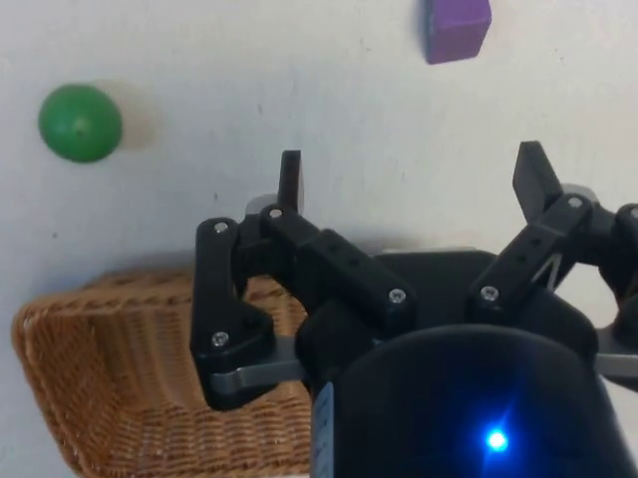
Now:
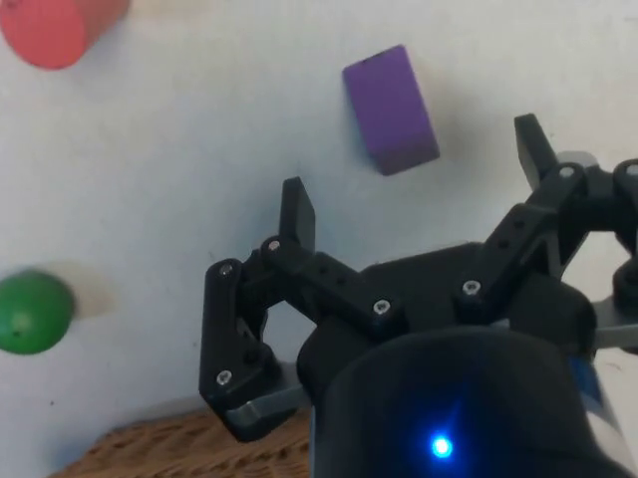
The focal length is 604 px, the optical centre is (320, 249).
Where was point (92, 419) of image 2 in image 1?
[87, 259]
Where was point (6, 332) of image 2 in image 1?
[65, 131]
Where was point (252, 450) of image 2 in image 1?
[262, 288]
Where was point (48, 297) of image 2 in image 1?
[105, 112]
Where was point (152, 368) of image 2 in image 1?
[164, 215]
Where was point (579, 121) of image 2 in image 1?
[583, 52]
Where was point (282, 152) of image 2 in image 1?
[350, 23]
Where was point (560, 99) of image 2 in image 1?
[575, 29]
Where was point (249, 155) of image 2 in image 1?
[322, 19]
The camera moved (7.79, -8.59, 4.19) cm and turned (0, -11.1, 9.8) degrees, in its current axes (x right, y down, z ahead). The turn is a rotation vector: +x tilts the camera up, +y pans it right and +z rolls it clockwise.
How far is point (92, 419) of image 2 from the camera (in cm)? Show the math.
Match in image 1: (87, 259)
Lens distortion: small
Corrected for the turn = (87, 259) rotated by (0, 11.1, -9.8) degrees = (218, 286)
Parallax in y = 286 - 419 = -133 px
Pixels from centre = 286 - 249 = 37 px
Depth = (focal length × move down - pixels from centre × move ahead) / parallax = (604 × (-8.59) - 37 × 4.19) / (-133) = (-5188.36 - 155.03) / (-133) = -5343.39 / (-133) = 40.2 cm
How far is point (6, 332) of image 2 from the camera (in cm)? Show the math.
Match in image 1: (65, 131)
Lens distortion: small
Corrected for the turn = (65, 131) rotated by (0, 11.1, -9.8) degrees = (178, 171)
Parallax in x = 178 - 6 = 172 px
Pixels from centre = 178 - 320 = -142 px
Depth = (focal length × move right - pixels from centre × move ahead) / parallax = (604 × 7.79 - (-142) × 4.19) / 172 = (4705.16 - (-594.98)) / 172 = 5300.14 / 172 = 30.8 cm
